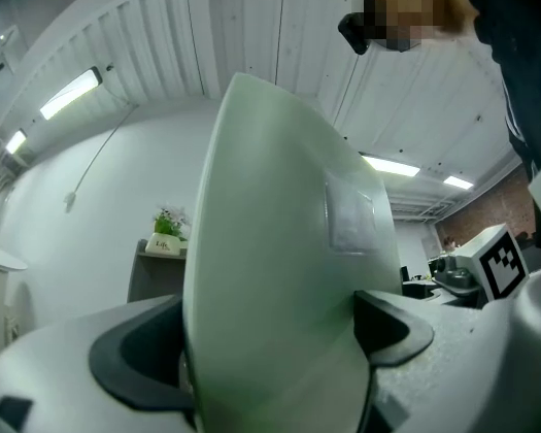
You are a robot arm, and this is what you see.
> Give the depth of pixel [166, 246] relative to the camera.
Looks like 514 millimeters.
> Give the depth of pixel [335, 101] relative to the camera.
Looks like 1555 millimeters.
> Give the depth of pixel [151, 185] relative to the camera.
Looks like 786 millimeters.
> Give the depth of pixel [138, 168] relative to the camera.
Looks like 846 millimeters.
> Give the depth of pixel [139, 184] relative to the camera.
Looks like 790 millimeters.
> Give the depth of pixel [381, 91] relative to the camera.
Looks like 1331 millimeters.
